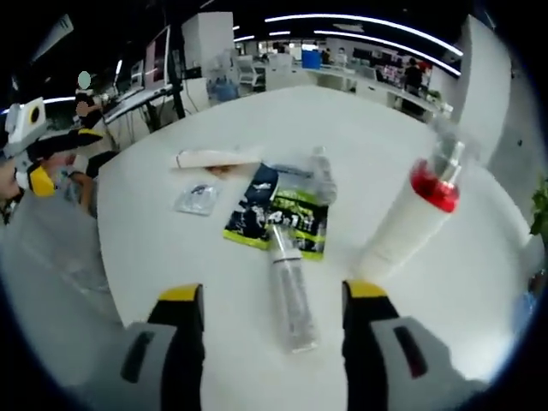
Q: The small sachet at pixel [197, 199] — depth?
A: It's 9.6 inches away.
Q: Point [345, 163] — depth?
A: It's 11.9 inches away.
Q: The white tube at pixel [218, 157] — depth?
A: It's 11.0 inches away.
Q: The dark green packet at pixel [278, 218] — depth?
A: It's 8.5 inches away.
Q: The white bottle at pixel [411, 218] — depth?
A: It's 3.5 inches away.
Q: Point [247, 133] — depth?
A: It's 15.4 inches away.
